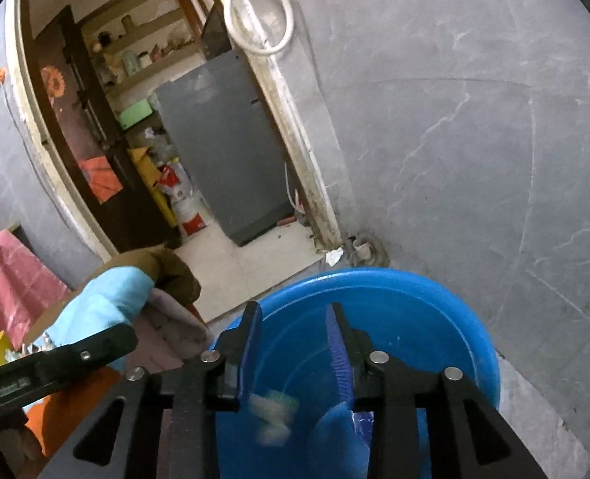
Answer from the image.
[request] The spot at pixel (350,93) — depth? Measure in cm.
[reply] From the viewpoint of this photo, the spot at pixel (350,93) is 53.7 centimeters away.
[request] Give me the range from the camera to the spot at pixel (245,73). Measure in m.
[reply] The depth of the spot at pixel (245,73) is 0.879 meters.
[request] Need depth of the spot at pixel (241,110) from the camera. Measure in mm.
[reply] The spot at pixel (241,110) appears at a camera distance of 943 millimeters.
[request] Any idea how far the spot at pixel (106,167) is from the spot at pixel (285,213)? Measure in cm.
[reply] The estimated distance from the spot at pixel (285,213) to the spot at pixel (106,167) is 110.9 centimeters.
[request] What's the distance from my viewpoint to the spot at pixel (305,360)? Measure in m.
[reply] The estimated depth of the spot at pixel (305,360) from the camera is 0.318 meters.
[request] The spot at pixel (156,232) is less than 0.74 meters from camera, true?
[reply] No.
